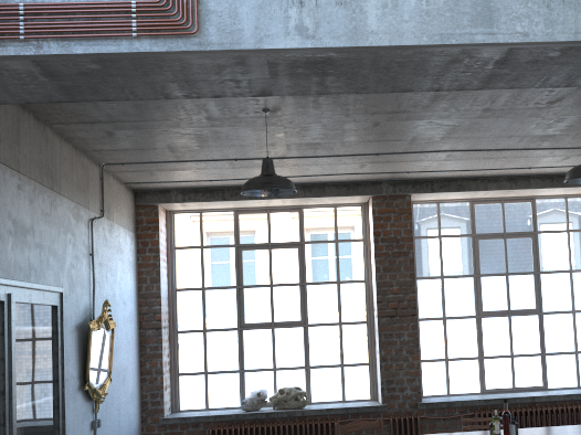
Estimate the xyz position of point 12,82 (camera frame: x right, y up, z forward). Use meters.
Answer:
(-1.59, 0.78, 5.85)

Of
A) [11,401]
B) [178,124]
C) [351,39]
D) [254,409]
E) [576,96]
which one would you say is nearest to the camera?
[351,39]

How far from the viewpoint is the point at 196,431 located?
43.6ft

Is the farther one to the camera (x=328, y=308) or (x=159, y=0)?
(x=328, y=308)

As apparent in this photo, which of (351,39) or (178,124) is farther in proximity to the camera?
(178,124)

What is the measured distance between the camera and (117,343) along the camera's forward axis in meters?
11.9

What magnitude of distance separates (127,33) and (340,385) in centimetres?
957

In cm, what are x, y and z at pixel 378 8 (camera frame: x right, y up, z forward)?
(48, 113, 529)

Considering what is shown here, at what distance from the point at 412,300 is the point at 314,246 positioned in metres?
1.76

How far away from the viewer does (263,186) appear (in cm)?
858

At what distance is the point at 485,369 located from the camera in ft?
46.1

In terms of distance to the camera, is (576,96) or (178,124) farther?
(178,124)

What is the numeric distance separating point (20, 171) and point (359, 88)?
3347mm

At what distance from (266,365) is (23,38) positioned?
371 inches

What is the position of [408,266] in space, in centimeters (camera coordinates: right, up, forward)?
(163, -68, 1347)

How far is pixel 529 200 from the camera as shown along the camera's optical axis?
14297 mm

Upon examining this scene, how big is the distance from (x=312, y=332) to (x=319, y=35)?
928cm

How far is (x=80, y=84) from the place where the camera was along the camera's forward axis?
594 cm

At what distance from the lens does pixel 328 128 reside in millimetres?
9804

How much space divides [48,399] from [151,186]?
22.3 feet

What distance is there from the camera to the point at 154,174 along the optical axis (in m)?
12.3

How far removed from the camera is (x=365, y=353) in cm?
1412

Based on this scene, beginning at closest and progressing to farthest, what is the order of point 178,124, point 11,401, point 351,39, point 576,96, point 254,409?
1. point 351,39
2. point 11,401
3. point 576,96
4. point 178,124
5. point 254,409
